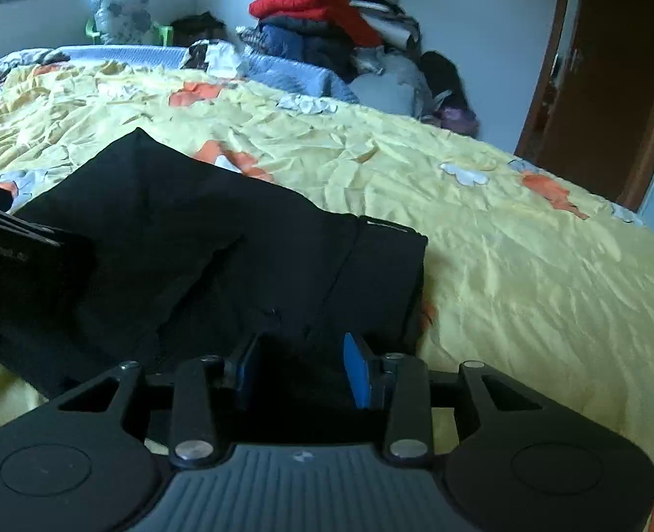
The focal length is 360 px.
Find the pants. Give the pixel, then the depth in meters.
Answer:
(219,242), 0.197 meters

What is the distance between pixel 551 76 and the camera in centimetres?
166.6

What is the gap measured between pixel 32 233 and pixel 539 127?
2371mm

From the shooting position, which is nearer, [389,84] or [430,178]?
[430,178]

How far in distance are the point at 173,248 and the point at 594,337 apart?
0.292 metres

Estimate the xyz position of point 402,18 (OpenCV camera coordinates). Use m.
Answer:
(0.441, -1.360, 1.669)

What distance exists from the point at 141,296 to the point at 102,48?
4.695 feet

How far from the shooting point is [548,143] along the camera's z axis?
1748 mm

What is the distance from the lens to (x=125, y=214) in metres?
0.208

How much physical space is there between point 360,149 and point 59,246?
0.341 m

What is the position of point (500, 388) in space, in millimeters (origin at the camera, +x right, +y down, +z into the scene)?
(44, 31, 81)

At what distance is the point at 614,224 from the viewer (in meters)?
0.397

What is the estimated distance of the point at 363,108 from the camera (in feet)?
1.908

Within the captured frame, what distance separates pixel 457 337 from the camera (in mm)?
200

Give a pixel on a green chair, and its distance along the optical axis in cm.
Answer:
(166, 35), 175.0 cm

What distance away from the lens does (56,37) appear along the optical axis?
1.399 m

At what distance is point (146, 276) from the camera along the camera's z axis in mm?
173

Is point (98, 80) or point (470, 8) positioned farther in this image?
point (470, 8)

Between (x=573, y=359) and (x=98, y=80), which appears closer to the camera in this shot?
(x=573, y=359)
